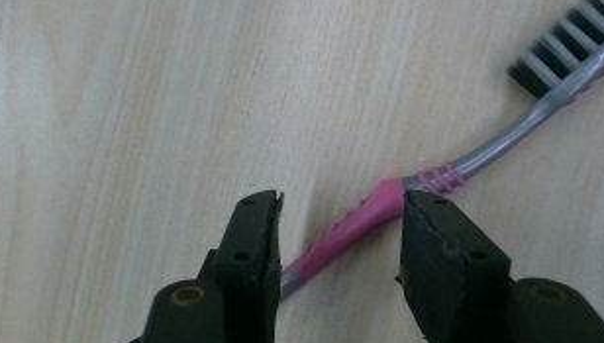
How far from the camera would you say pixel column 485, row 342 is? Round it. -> About 7cm.
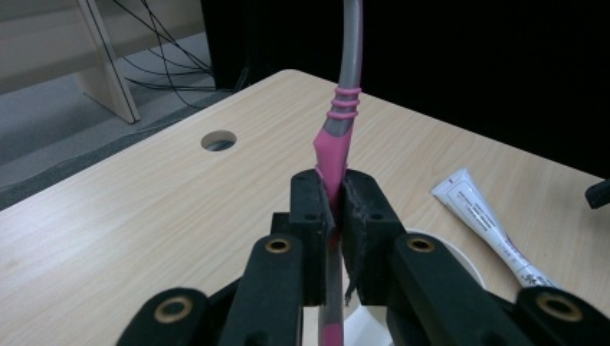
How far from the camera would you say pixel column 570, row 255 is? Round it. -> About 31cm.
